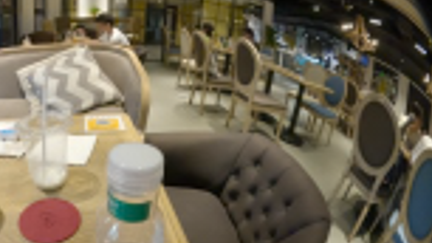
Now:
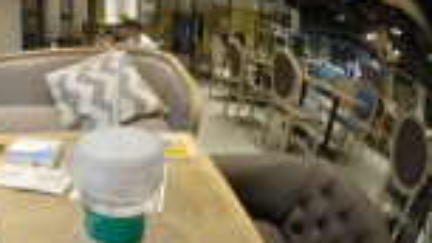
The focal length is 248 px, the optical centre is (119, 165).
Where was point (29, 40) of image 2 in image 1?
[4, 35]
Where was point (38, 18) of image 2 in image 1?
[12, 14]
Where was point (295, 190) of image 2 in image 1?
[229, 161]
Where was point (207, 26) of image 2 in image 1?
[180, 18]
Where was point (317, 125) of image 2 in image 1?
[281, 111]
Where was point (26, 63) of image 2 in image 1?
[0, 60]
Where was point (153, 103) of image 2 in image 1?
[111, 92]
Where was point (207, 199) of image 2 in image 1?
hidden
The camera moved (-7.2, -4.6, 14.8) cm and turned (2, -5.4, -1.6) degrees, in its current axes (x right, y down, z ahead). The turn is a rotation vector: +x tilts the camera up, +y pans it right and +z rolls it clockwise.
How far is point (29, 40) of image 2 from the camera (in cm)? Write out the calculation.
Match in image 1: (4, 35)
Lens distortion: too large to triangulate
Depth by eye ≈ 369.3 cm
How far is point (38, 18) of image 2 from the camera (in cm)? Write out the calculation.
Match in image 1: (12, 14)
Lens distortion: too large to triangulate
Depth by eye ≈ 375.3 cm
